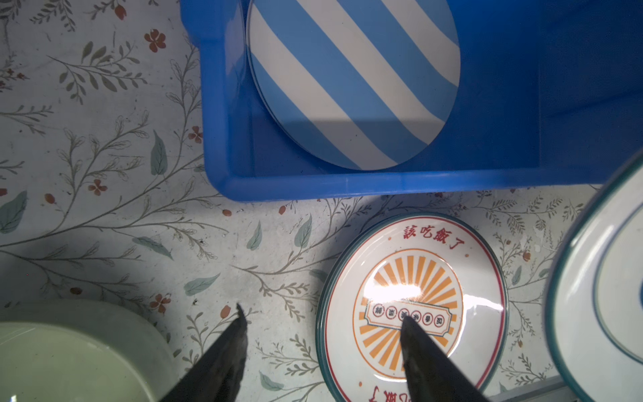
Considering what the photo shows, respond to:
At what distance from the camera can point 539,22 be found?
0.875 feet

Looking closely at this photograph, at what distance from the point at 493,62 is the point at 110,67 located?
37.8 cm

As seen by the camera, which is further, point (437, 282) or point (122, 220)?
point (437, 282)

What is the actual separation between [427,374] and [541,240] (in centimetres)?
32.2

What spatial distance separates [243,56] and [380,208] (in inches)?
7.01

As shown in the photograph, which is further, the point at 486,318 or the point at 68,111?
the point at 486,318

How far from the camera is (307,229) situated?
0.730 feet

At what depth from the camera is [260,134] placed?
20.5 cm

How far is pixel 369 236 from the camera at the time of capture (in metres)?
0.205

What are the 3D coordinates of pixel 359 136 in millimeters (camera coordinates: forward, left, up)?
(214, -36, 57)

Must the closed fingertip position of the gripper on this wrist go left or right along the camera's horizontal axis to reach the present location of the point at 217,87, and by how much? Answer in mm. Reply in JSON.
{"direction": "left", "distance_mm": 51}

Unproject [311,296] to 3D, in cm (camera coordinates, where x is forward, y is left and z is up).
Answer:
(22.5, 1.0, -8.8)

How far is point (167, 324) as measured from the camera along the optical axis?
0.198 meters

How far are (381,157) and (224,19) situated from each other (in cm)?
15.6

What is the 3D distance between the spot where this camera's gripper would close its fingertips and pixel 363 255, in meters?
0.127

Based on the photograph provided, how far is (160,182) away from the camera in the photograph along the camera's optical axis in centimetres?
19.4

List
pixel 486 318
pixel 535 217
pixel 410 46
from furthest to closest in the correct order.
1. pixel 535 217
2. pixel 486 318
3. pixel 410 46

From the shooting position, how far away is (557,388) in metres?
0.293

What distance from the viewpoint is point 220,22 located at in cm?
11.3

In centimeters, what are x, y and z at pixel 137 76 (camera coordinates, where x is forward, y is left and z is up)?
(18.9, 15.5, 9.8)

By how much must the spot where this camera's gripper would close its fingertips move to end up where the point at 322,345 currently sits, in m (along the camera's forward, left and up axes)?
(0.103, -0.001, -0.067)

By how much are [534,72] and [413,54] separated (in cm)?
16.9

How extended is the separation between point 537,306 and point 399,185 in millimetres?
302

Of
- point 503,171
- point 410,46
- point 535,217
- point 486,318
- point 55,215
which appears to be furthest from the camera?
point 535,217

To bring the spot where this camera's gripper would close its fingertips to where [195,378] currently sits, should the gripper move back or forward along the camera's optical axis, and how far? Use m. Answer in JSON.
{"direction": "back", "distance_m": 0.030}

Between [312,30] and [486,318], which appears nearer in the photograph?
[312,30]

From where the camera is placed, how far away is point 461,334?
0.247 metres
